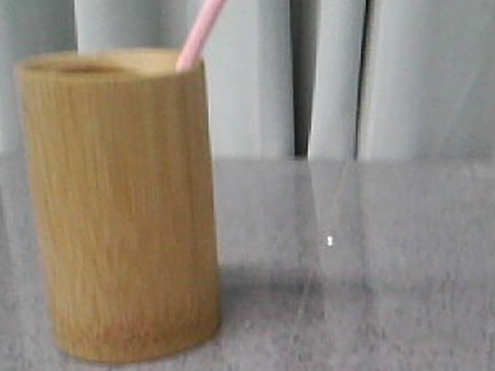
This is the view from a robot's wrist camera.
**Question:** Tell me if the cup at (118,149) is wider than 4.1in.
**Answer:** no

